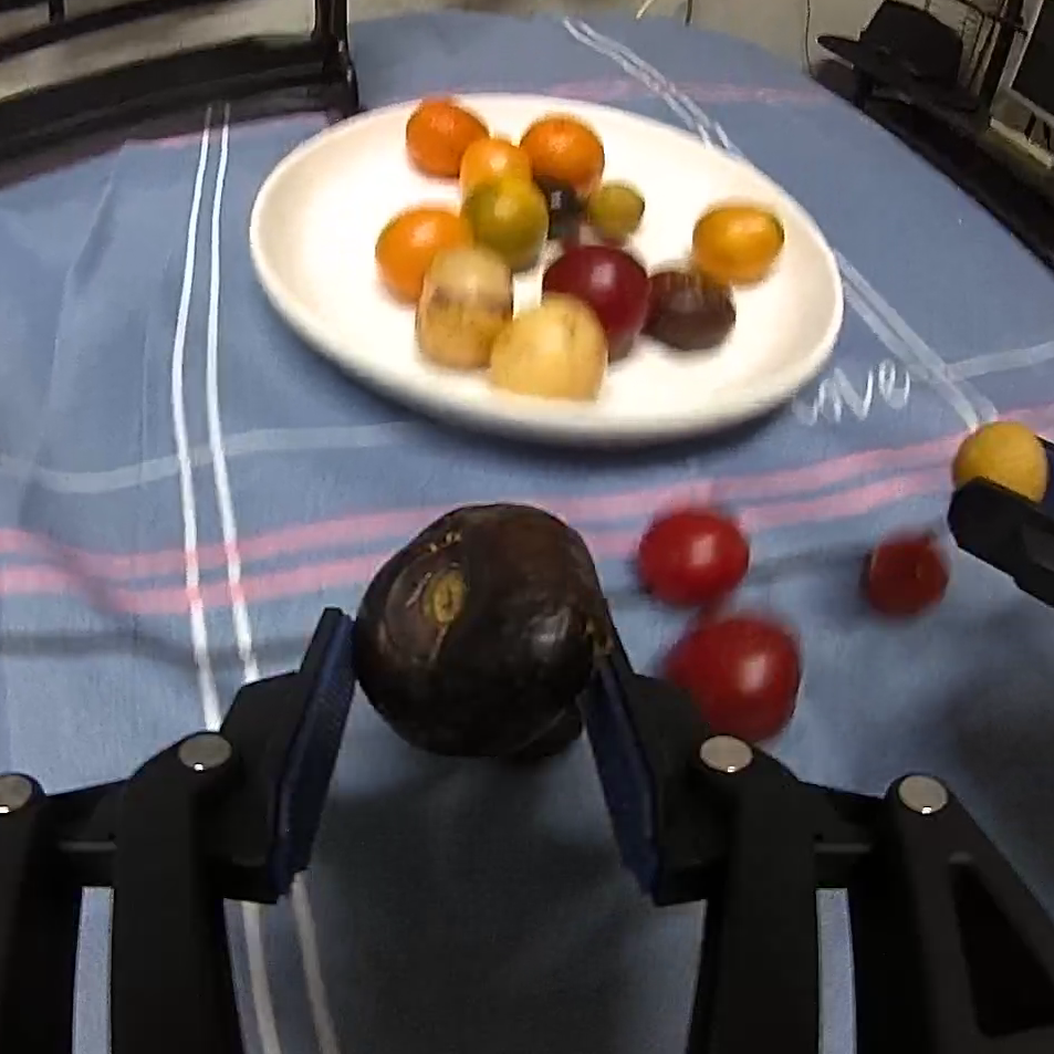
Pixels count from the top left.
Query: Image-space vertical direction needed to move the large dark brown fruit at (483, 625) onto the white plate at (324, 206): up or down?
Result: up
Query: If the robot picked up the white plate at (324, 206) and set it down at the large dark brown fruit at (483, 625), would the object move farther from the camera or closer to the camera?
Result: closer
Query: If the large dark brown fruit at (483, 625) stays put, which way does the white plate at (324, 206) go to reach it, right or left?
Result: right
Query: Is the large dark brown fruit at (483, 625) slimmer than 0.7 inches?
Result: no
